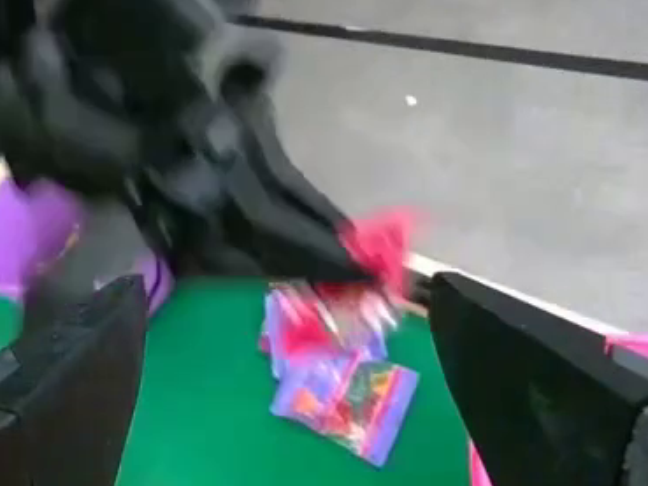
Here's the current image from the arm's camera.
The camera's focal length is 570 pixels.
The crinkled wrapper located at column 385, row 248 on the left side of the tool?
No.
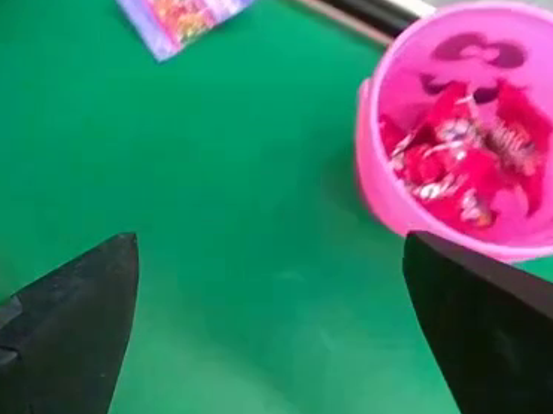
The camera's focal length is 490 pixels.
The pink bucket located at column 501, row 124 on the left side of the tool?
No.
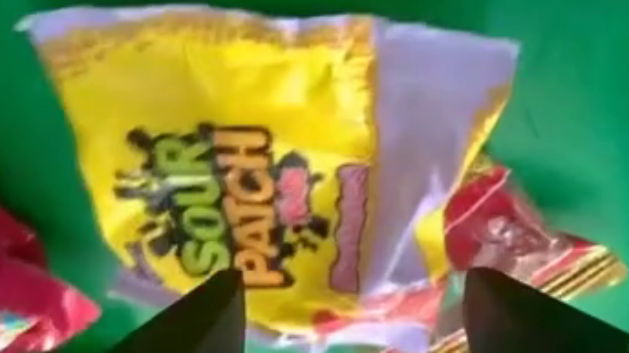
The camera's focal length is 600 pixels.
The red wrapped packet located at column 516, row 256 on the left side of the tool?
No.
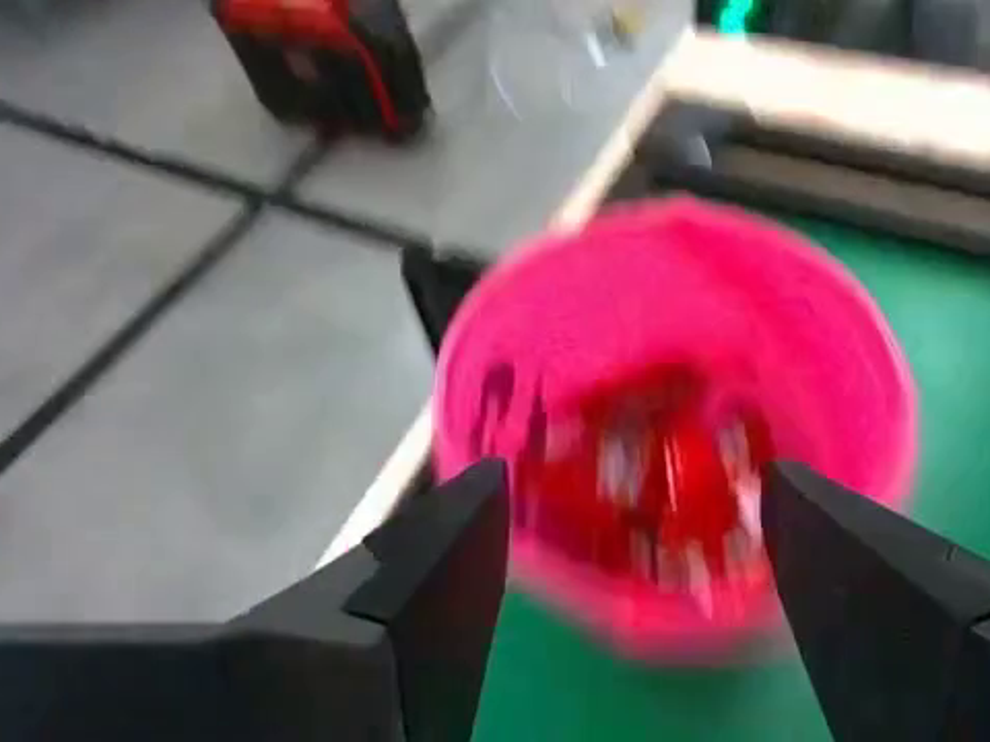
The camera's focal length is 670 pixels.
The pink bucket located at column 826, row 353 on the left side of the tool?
No.
